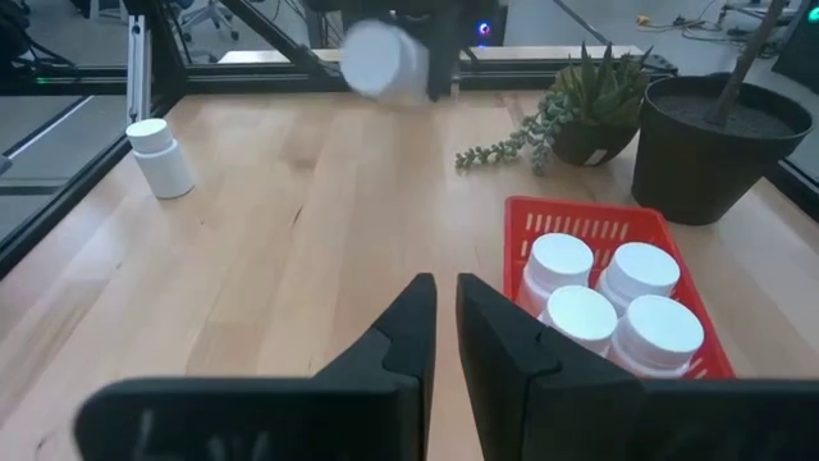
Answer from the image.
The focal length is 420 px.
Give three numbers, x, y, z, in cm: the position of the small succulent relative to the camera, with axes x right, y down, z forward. (17.6, -12.7, 39.4)
